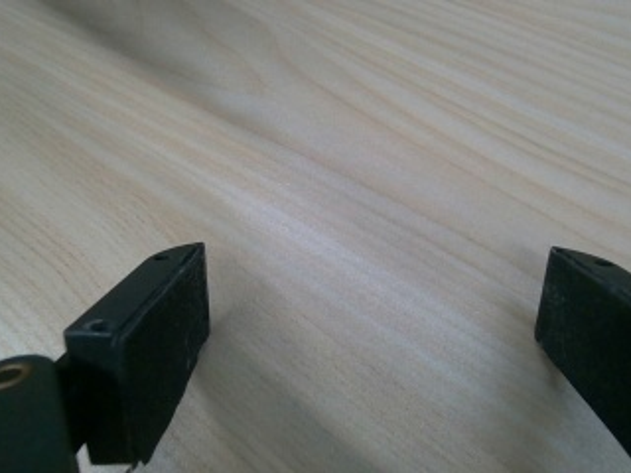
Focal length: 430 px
1. What depth does the camera see the spot at pixel <509, 168> at, in centimetres?
12.8
2. How far from the camera would you say the spot at pixel <551, 217> is, in centimetres?
11.9
3. Checking: how far is the spot at pixel <249, 345> from my camera right now, in centimetres?
10.7
4. Say the depth of the spot at pixel <430, 180>. (in centimetres)
12.7
5. Which is closer to where the photo was taken from, the spot at pixel <456, 73> or the spot at pixel <121, 269>?
spot at pixel <121, 269>
6. what depth is the spot at pixel <395, 207> at
(in centimetres)
12.3
